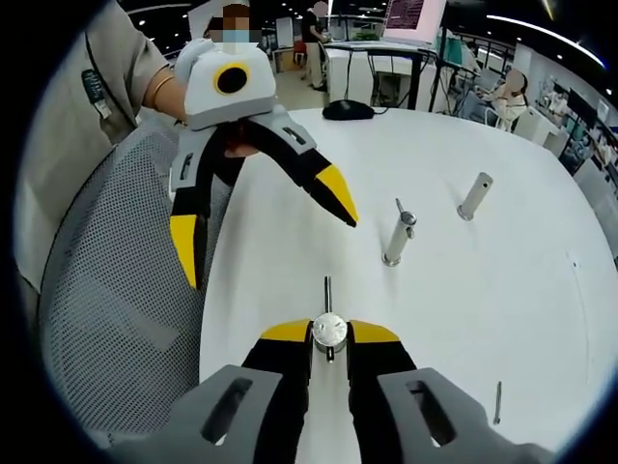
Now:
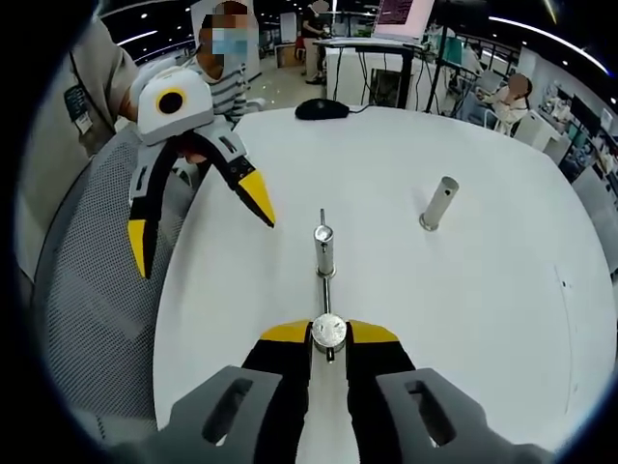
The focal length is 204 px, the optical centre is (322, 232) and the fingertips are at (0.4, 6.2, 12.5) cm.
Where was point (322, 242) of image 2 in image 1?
[407, 226]
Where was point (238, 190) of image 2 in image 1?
[308, 186]
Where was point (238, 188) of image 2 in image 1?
[310, 184]
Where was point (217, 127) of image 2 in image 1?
[277, 116]
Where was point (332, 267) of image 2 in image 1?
[399, 254]
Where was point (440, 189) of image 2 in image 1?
[478, 182]
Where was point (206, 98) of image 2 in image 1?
[270, 80]
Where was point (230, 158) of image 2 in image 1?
[300, 150]
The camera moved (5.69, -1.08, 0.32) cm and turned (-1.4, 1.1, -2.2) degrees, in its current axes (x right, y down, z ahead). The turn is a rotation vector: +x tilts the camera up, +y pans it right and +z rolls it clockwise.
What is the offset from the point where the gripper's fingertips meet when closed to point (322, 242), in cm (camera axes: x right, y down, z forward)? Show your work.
In image 1: (407, 226)
Lens distortion: small
Corrected for the turn = (407, 226) rotated by (1.4, -1.1, 2.2) degrees = (403, 224)
Parallax in x = 403 − 322 = 81 px
Pixels from centre = 403 − 322 = 81 px
Depth = (focal length × move right − pixels from centre × move ahead) ÷ parallax = (204 × 5.69 − 81 × 0.32) ÷ 81 = (1160.76 − 25.92) ÷ 81 = 1134.84 ÷ 81 = 14.0 cm
Right of the camera = (x − centre x) × depth ÷ focal length = (322 − 322) × 14.0 ÷ 204 = 0.0 cm
Down from the camera = (y − centre y) × depth ÷ focal length = (242 − 232) × 14.0 ÷ 204 = 0.7 cm
From the fingertips = (right, down, depth) − fingertips = (0.0, 0.7, 14.0) − (0.4, 6.2, 12.5) = (-0.4, -5.5, 1.5) cm
Would closing now pinch that exact spot? no
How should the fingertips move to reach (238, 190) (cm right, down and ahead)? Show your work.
In image 1: (308, 186)
Lens distortion: too large to triangulate
Estimated depth ≈ 15.6 cm
Right of the camera ≈ -7.0 cm
Down from the camera ≈ -3.4 cm
From the fingertips = (right, down, depth) − fingertips = (-7.0, -3.4, 15.6) − (0.4, 6.2, 12.5) = (-7.4, -9.6, 3.1) cm
Would closing now pinch that exact spot? no
